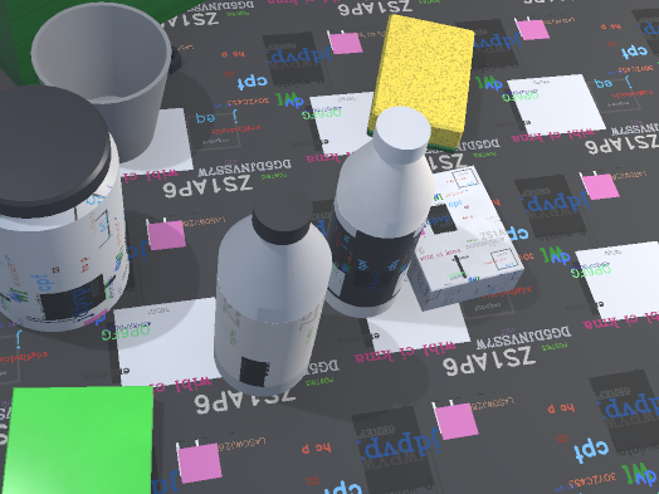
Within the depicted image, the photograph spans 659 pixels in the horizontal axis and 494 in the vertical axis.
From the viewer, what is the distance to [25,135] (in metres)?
0.524

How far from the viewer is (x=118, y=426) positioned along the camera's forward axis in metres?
0.572

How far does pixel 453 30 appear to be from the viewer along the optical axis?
0.764m

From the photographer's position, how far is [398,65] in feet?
2.419

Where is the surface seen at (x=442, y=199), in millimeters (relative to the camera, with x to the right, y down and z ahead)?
(77, -33, 675)

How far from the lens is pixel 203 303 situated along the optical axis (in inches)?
25.34

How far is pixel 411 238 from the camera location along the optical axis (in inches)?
22.84

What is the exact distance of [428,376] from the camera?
2.085 ft

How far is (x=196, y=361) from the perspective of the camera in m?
0.622

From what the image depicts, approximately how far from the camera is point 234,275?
1.695ft

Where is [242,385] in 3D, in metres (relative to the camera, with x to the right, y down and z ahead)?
(-0.054, 0.085, 0.606)
